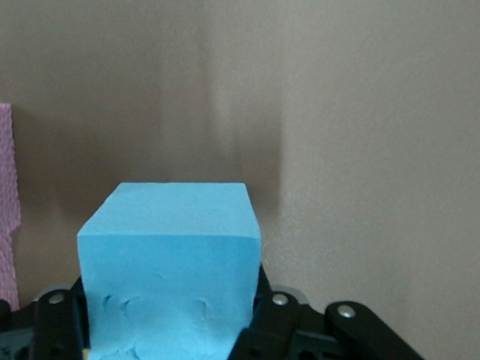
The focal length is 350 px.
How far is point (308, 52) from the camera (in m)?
0.156
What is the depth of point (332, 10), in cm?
15.3
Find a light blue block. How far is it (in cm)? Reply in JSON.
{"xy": [170, 251], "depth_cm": 11.1}
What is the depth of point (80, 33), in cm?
15.6
